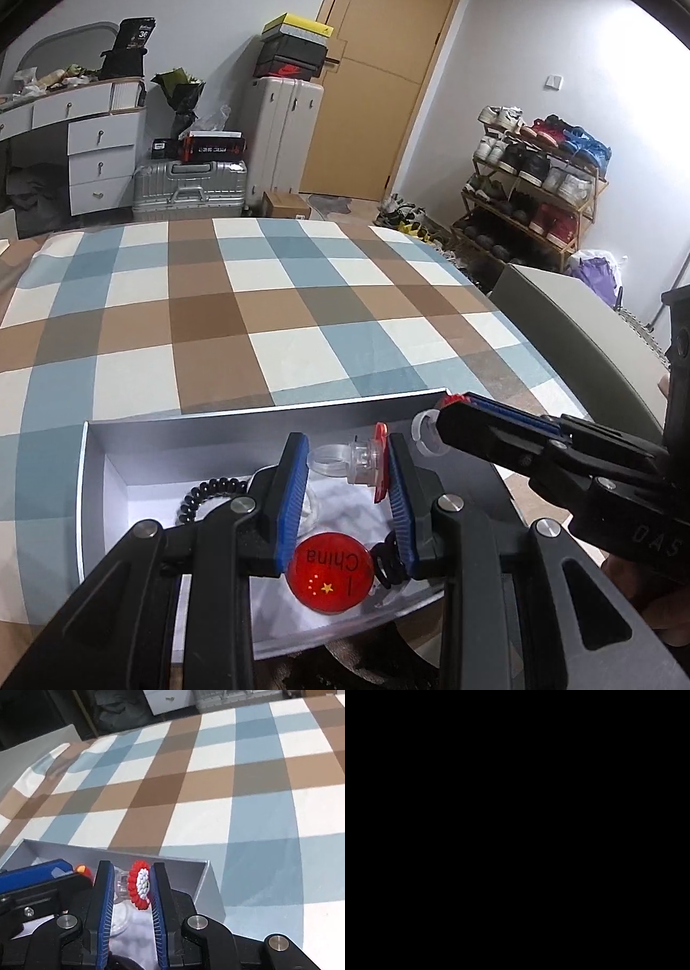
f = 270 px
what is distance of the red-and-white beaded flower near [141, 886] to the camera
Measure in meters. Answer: Approx. 0.118 m.
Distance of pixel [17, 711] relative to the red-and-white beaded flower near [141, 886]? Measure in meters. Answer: Approx. 2.295 m.
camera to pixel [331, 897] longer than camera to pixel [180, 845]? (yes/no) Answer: No.
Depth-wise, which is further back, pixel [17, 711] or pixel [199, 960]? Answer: Pixel [17, 711].
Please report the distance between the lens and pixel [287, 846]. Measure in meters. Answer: Approx. 0.207 m.
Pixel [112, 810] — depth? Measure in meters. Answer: Approx. 0.332 m.
